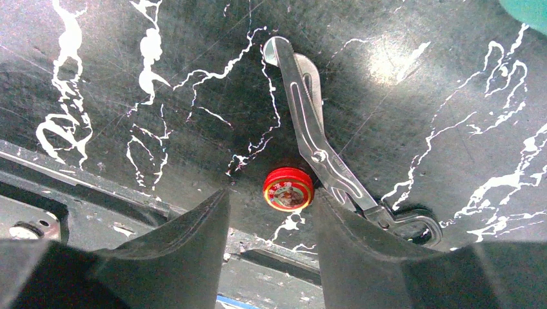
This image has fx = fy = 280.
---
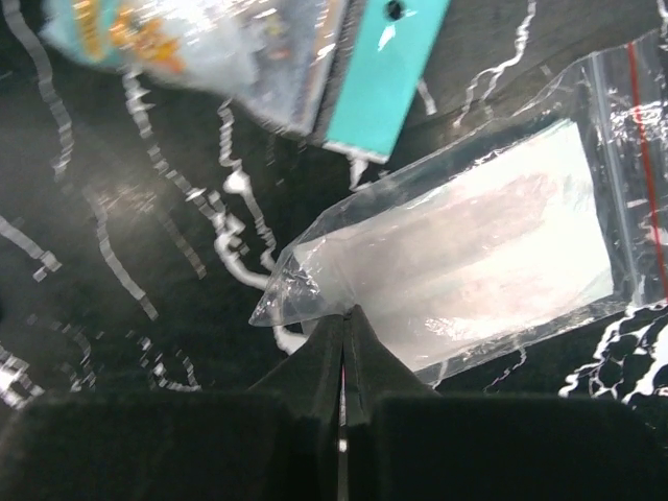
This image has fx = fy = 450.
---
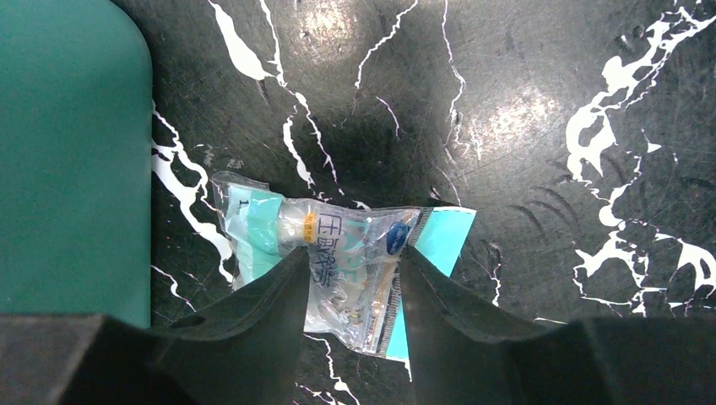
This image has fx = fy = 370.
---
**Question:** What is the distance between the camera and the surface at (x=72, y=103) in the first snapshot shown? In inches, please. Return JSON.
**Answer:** {"estimate_in": 5.2}

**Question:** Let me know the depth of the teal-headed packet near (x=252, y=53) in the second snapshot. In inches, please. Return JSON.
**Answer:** {"estimate_in": 4.5}

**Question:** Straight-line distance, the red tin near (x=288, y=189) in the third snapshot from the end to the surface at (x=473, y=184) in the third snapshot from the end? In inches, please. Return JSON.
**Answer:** {"estimate_in": 3.6}

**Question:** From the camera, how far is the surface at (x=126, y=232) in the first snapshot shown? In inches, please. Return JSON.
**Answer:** {"estimate_in": 7.9}

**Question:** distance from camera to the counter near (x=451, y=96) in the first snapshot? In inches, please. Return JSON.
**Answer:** {"estimate_in": 4.4}

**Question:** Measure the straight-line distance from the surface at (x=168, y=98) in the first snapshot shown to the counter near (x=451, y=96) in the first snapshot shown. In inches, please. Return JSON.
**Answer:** {"estimate_in": 4.7}

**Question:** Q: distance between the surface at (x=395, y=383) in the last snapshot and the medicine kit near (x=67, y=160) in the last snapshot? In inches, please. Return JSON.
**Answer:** {"estimate_in": 6.6}

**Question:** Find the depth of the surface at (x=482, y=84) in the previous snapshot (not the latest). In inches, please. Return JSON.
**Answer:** {"estimate_in": 4.9}

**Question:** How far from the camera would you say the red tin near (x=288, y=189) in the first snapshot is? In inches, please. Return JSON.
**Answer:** {"estimate_in": 5.5}

